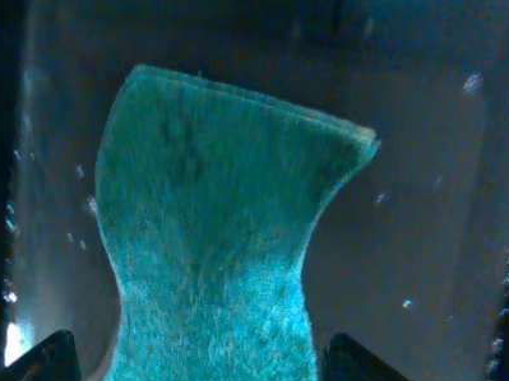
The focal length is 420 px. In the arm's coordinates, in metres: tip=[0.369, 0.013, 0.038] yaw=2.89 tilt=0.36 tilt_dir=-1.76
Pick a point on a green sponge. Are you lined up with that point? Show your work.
Green sponge: pixel (211, 233)
Going straight down, the gripper lands at: (198, 326)
Gap right in the image ≈ 0.003 m
Gap up in the image ≈ 0.025 m
Image right, in the arm's axes = (cos(yaw), sin(yaw)) = (cos(2.89), sin(2.89)) = (-0.969, 0.249)
Image up, in the arm's axes = (-sin(yaw), cos(yaw)) = (-0.249, -0.969)
Move = gap right × image right + gap up × image up = 0.003 × (-0.969, 0.249) + 0.025 × (-0.249, -0.969) = (-0.009, -0.023) m
Target = tip + move = (0.369, 0.013) + (-0.009, -0.023) = (0.360, -0.010) m
Length of the move = √((-0.009)² + (-0.023)²) = 0.025 m
Lined up (within 0.02 m)? 0.025 ≥ 0.02, so no
